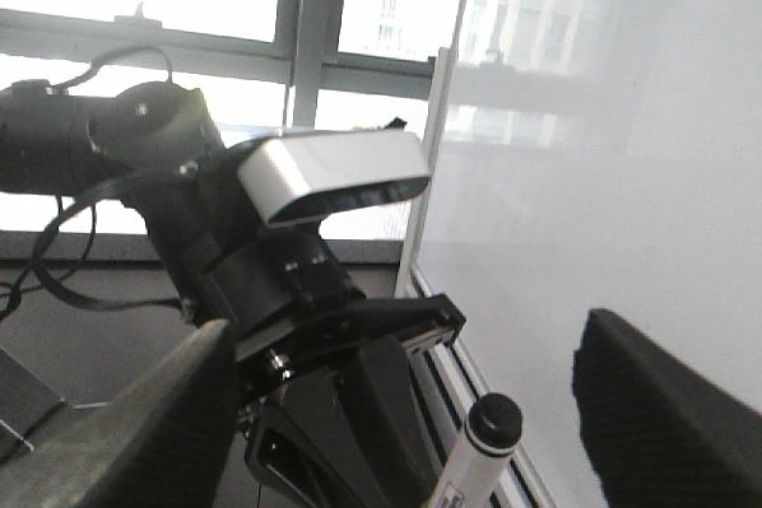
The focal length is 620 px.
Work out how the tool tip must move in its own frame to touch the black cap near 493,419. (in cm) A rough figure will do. The gripper should go 2 cm to the right, 4 cm down and 3 cm forward.
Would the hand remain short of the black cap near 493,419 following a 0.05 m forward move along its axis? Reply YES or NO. NO.
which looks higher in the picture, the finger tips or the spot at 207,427 In the picture, the finger tips appear higher than the spot at 207,427.
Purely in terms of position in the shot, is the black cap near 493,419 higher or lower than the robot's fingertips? In the shot, the black cap near 493,419 appears lower than the robot's fingertips.
